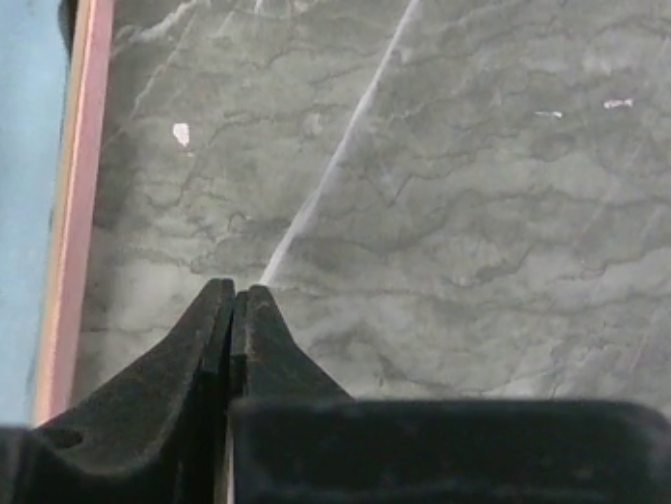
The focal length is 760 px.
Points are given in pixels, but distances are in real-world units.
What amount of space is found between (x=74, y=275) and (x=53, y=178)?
0.021 metres

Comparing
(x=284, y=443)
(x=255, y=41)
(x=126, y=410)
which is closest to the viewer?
(x=284, y=443)

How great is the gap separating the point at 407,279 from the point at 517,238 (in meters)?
0.028

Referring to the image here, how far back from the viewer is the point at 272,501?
0.036 metres

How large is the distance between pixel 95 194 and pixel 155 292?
0.029 meters

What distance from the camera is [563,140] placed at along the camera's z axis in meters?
0.185

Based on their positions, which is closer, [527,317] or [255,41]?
[255,41]

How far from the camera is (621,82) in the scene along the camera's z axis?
0.185 metres

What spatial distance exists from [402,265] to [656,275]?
0.064 meters

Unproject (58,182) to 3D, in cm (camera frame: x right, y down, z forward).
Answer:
(-5.7, -1.4, 15.2)

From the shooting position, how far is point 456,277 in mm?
186

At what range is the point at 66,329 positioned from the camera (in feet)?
0.517

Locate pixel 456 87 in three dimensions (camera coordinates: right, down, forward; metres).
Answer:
(0.028, -0.038, 0.179)

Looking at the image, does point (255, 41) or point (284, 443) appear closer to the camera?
point (284, 443)

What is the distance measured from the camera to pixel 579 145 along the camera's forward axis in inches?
7.32

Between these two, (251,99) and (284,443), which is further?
(251,99)

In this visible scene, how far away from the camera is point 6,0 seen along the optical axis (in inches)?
5.84

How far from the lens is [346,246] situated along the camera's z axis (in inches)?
7.13

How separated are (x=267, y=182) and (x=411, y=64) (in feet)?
0.142

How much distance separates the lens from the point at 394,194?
0.181 meters

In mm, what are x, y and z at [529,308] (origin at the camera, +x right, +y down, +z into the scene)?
(47, 13, 191)

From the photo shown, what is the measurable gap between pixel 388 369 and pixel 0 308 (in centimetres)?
9.1

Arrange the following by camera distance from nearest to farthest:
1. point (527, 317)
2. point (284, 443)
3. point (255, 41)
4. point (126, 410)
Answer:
point (284, 443) < point (126, 410) < point (255, 41) < point (527, 317)
